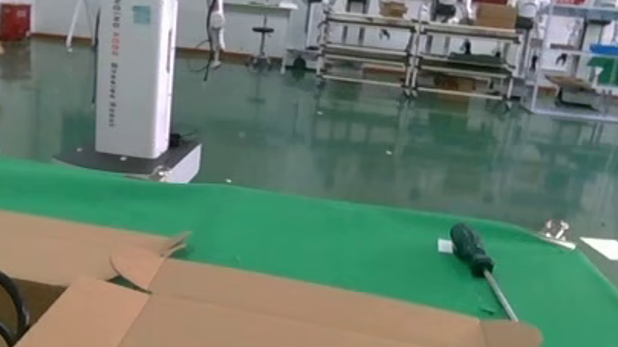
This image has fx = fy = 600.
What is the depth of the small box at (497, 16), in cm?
598.4
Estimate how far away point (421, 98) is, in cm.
621.2
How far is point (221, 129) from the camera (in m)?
4.381
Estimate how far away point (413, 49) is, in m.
6.202
